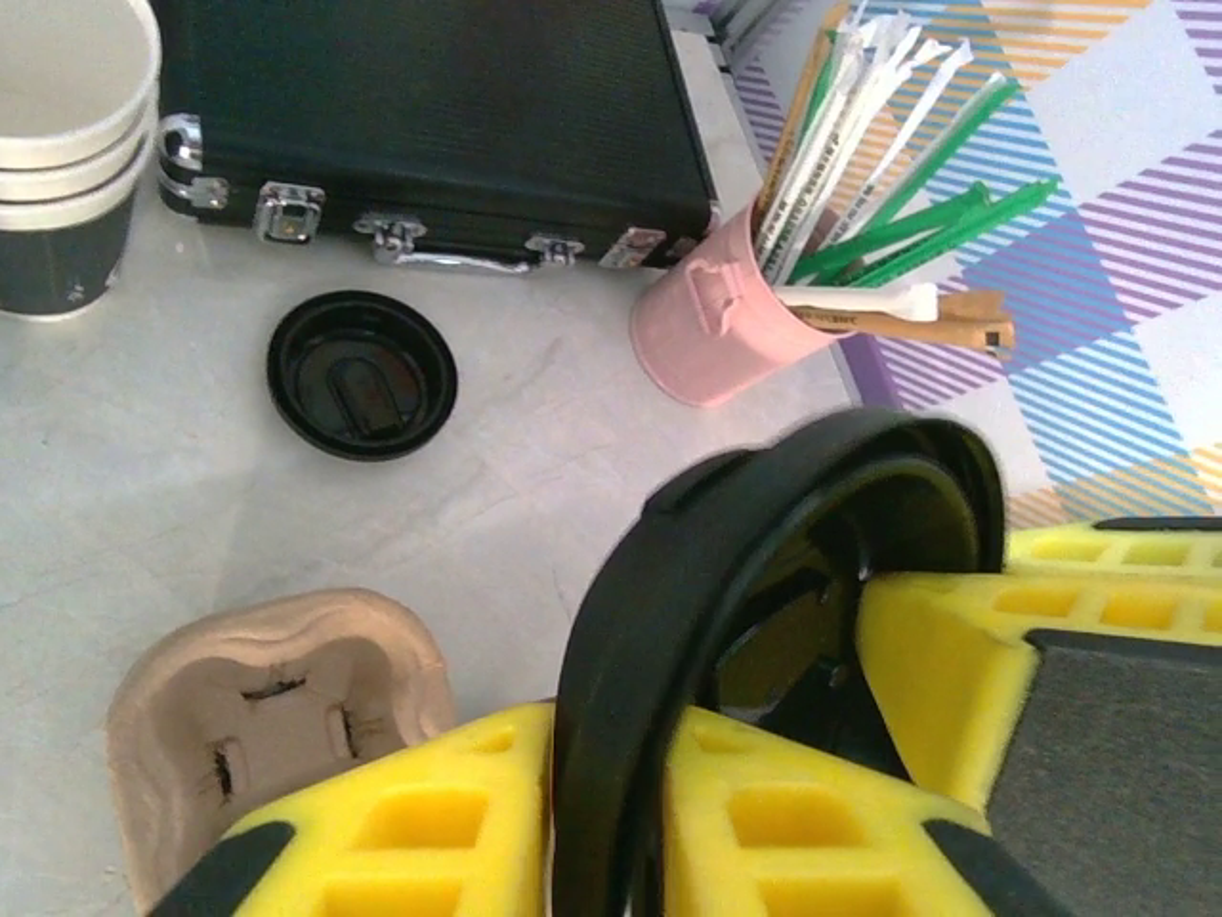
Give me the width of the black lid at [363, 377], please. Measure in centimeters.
8.9 centimeters wide.
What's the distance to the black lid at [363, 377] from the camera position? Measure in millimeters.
I'd say 376 millimeters.
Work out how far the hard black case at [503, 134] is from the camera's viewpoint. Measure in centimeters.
Somewhere near 38.8 centimeters.
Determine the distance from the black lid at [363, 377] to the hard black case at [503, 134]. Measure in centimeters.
Roughly 14.5 centimeters in a straight line.
